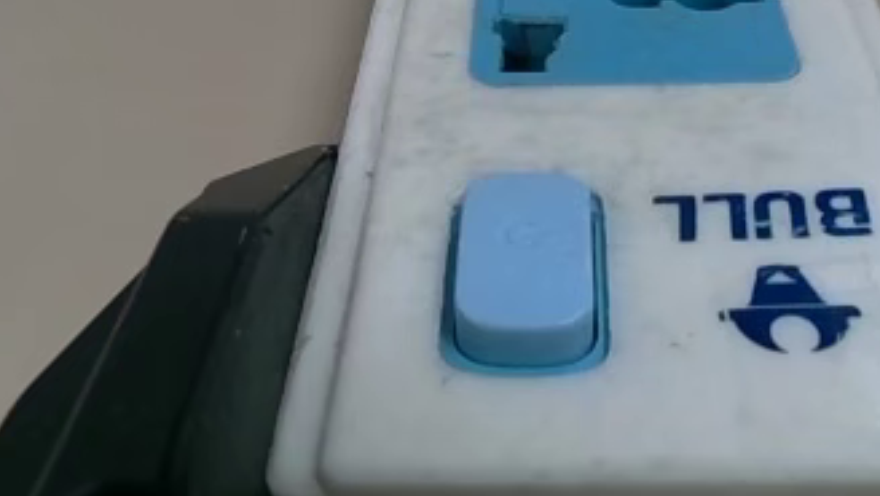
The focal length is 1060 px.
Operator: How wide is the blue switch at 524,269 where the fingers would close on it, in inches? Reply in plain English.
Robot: Measured across, the blue switch at 524,269 comes to 0.5 inches.
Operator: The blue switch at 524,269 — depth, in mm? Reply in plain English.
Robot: The camera sees the blue switch at 524,269 at a depth of 80 millimetres.
